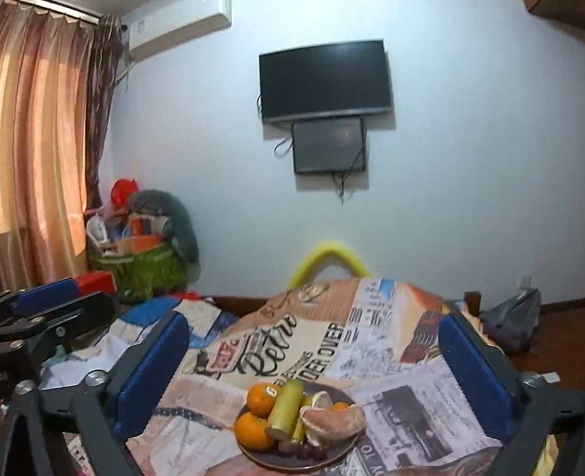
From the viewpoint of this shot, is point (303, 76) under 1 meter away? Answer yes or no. no
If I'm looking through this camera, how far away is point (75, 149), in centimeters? 160.5 centimeters
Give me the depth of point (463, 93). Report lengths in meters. 1.336 meters
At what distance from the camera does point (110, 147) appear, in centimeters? 200.4 centimeters
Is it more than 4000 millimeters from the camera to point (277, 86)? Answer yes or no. no
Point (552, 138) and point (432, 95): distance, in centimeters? 83.7 centimeters
